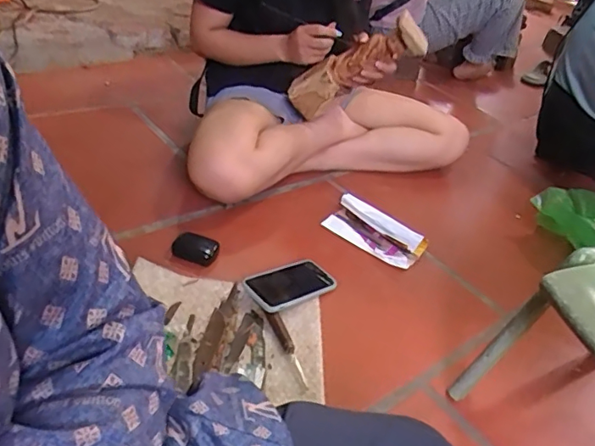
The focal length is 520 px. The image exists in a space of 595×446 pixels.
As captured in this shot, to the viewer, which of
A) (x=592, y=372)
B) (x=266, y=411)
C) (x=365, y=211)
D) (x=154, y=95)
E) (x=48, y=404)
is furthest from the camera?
(x=154, y=95)

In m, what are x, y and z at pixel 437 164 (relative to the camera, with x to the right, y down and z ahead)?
(0.333, -0.140, 1.215)

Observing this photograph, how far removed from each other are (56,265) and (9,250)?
0.02 meters

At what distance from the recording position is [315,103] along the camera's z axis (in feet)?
3.52

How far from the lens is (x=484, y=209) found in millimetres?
1162

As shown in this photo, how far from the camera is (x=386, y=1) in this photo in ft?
5.09

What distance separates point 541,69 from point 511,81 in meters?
0.22

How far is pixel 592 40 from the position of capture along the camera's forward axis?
3.585ft

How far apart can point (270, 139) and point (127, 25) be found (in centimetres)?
85.3

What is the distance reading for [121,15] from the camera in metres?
1.62

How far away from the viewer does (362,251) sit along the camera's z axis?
3.230 feet

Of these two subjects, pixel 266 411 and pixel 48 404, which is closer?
pixel 48 404

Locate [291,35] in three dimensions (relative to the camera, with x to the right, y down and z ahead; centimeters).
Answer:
(-1.0, -36.1, 98.7)

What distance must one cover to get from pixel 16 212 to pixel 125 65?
53.12 inches

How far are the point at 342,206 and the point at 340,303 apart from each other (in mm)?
234

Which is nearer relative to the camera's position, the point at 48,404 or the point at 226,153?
the point at 48,404

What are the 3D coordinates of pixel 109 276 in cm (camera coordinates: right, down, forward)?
(-10.3, 2.9, 28.8)

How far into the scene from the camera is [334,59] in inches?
40.84

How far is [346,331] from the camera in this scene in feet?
3.01

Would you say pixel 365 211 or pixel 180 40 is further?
pixel 180 40

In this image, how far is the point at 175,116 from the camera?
51.09 inches

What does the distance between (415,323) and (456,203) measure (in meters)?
0.40

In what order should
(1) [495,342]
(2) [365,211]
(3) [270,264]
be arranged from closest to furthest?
(1) [495,342]
(3) [270,264]
(2) [365,211]
